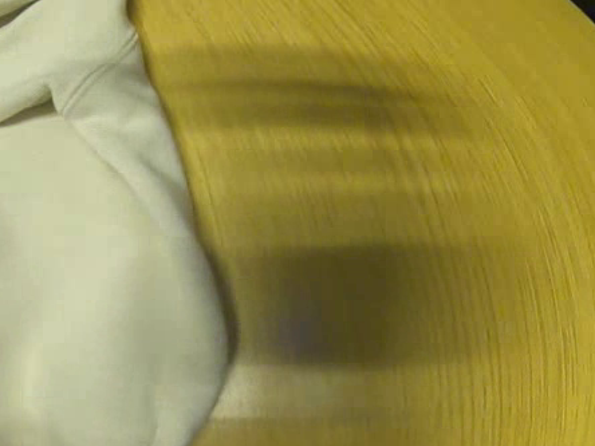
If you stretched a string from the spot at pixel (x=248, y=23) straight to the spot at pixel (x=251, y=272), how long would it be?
13.1 cm
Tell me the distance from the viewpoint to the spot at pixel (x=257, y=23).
18.6 cm
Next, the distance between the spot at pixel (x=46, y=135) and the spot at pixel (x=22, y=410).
11.9 cm
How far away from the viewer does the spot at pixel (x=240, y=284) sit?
14.5 cm
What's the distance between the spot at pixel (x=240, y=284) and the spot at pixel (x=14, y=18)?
18.4 cm
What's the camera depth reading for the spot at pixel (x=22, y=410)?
10.8 cm
